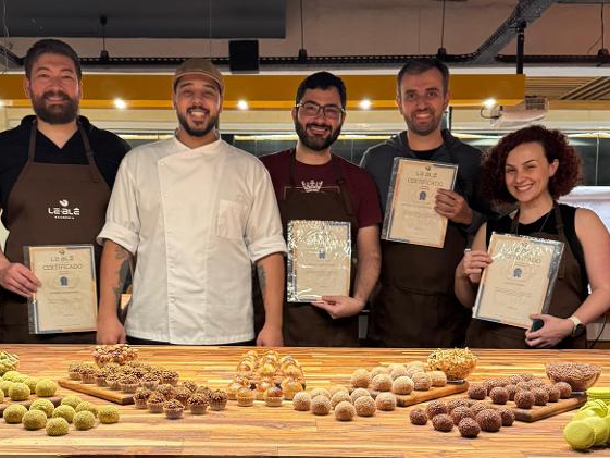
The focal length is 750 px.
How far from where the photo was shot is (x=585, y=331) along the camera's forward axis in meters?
2.75

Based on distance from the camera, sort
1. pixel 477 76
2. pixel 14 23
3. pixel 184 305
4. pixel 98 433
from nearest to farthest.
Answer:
pixel 98 433 < pixel 184 305 < pixel 477 76 < pixel 14 23

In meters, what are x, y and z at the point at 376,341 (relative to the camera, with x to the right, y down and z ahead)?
(0.32, 0.50, 3.33)

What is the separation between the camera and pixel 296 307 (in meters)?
3.02

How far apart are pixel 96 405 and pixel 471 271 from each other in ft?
5.05

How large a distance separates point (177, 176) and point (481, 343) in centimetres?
129

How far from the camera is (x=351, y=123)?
9.13 meters

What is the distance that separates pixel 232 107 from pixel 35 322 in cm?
303

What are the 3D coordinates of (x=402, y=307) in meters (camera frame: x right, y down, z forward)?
(0.42, 0.34, 3.22)

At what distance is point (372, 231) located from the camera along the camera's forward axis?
3.11 metres

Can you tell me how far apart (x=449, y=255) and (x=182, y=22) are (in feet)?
15.1

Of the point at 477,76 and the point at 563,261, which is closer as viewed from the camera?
the point at 563,261

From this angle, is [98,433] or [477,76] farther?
[477,76]

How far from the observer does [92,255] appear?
284cm

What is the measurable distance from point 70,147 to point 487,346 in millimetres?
1834

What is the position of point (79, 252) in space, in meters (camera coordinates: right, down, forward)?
(-0.86, 0.09, 2.83)

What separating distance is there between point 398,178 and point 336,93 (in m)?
0.44

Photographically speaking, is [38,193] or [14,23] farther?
[14,23]

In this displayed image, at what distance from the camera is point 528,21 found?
5276 mm

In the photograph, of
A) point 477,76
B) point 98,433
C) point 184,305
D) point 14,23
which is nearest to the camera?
point 98,433

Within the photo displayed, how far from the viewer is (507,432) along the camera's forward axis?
159 cm

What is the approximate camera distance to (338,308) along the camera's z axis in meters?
2.90

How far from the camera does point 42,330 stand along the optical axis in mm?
2797
